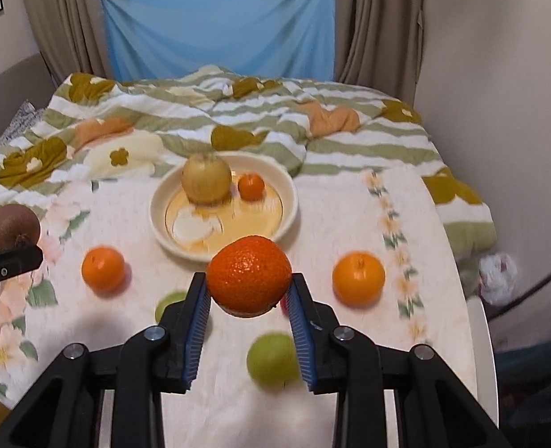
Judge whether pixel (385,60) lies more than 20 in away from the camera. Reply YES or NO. YES
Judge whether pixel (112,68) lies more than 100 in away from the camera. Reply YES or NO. NO
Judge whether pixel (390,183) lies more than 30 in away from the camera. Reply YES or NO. NO
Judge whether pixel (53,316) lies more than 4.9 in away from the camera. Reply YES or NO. YES
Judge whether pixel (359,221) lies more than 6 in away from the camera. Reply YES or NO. YES
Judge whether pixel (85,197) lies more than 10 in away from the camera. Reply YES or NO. YES
